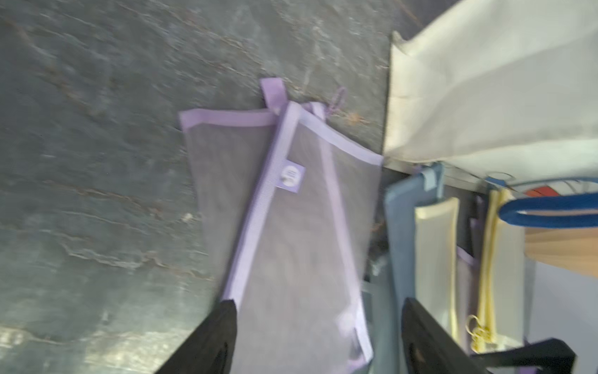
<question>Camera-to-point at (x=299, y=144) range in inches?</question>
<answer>Approximately 8.2 inches</answer>
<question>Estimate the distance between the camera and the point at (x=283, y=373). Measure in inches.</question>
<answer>Approximately 7.9 inches</answer>
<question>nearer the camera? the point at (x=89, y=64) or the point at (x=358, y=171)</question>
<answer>The point at (x=89, y=64)</answer>
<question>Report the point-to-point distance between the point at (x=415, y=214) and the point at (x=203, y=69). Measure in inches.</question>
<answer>Approximately 10.6 inches</answer>
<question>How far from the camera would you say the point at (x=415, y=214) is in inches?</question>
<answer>Approximately 11.4 inches</answer>
